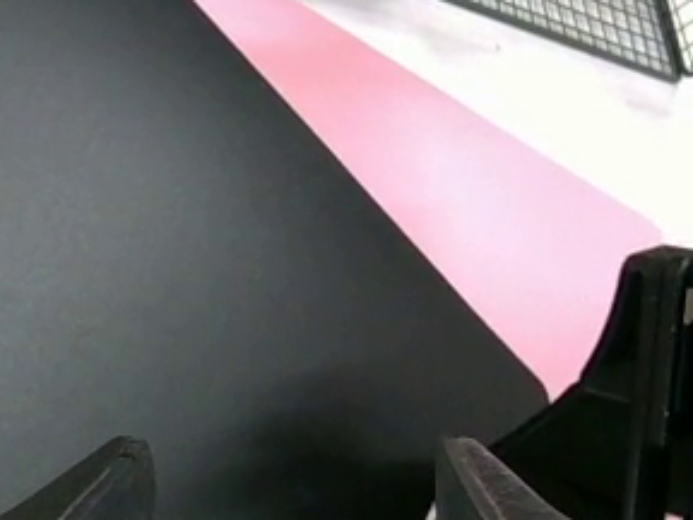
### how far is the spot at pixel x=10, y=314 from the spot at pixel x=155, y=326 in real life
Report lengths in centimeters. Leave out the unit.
4.5

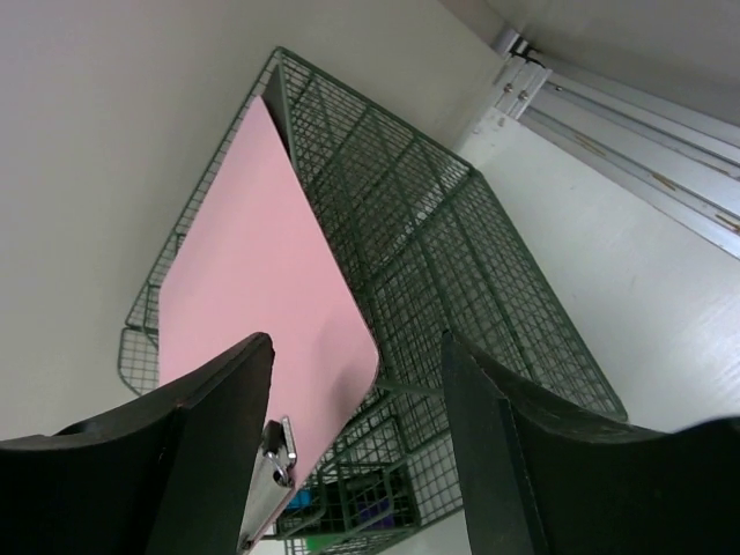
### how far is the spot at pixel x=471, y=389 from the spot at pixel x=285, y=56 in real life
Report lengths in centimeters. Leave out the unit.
34.0

